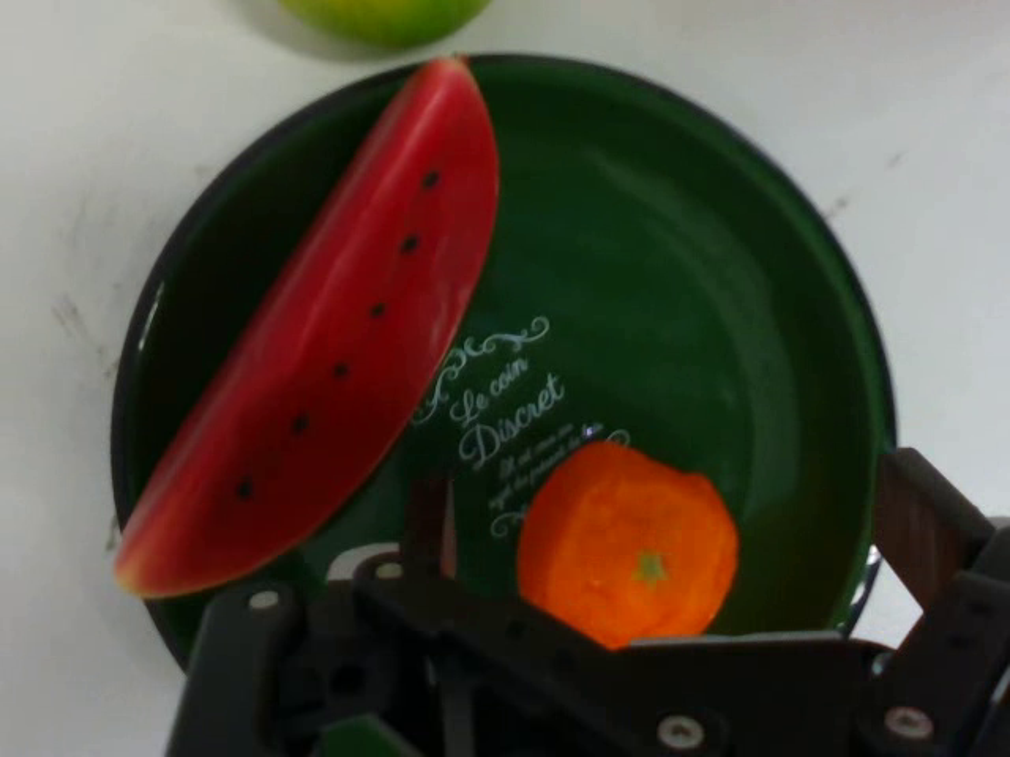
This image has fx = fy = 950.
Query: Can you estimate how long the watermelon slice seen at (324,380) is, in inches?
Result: 5.7 inches
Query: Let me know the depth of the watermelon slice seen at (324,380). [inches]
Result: 9.7 inches
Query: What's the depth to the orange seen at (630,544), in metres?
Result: 0.250 metres
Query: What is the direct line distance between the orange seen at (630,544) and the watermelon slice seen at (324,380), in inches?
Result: 3.6 inches
